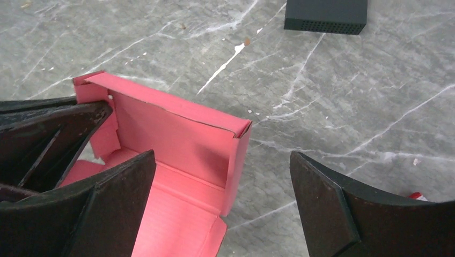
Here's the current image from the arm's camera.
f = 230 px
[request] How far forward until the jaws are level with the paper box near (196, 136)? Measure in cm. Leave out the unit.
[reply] 3.0
